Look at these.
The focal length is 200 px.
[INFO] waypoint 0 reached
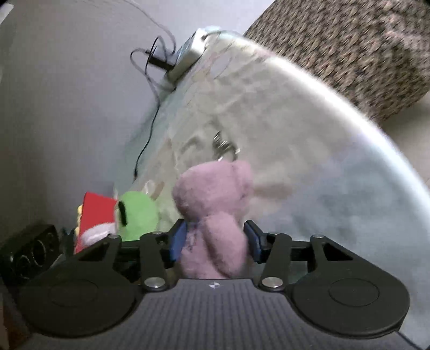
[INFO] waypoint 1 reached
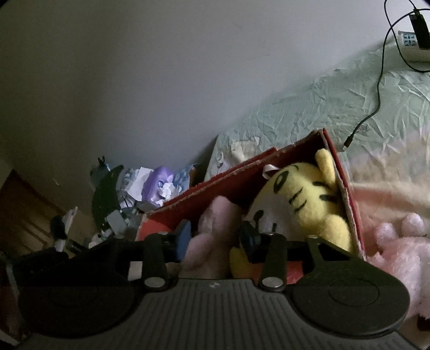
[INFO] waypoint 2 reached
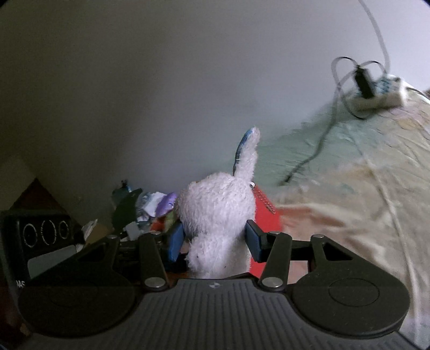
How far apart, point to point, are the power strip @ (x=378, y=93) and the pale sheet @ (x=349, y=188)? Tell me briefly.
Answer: About 26.2 cm apart.
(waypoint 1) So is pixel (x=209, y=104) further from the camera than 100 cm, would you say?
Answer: No
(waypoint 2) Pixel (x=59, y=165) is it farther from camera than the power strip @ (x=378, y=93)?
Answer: Yes
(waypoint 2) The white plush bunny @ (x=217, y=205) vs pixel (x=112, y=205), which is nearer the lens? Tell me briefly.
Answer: The closer one is the white plush bunny @ (x=217, y=205).
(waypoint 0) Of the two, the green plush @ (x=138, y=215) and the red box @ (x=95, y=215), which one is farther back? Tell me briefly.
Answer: The red box is the farther one.
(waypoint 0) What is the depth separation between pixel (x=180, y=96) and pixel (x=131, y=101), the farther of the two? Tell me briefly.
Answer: Pixel (x=131, y=101) sits 20.7 cm further back.
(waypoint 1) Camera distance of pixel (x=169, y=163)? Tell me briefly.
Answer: About 79.5 cm.
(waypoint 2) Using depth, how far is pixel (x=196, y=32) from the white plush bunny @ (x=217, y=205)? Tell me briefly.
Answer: Somewhere around 59.6 cm.
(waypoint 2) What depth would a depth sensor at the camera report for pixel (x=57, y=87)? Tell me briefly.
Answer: Somewhere near 79.0 cm.
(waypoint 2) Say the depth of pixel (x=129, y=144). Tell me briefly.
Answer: About 90.2 cm.
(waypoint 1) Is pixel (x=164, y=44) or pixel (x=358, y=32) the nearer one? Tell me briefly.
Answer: That's pixel (x=358, y=32).
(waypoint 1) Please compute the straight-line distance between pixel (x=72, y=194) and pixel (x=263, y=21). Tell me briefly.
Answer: About 168.9 cm, straight-line.
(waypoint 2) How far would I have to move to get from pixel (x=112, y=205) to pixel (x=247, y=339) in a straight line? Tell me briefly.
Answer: Around 155.5 cm.
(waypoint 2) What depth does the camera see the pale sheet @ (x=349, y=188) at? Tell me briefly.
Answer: Estimated at 29.6 cm.
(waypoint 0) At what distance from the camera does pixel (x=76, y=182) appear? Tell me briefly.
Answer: Close to 78.5 cm.
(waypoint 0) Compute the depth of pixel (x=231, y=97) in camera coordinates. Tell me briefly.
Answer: Around 24.4 cm.
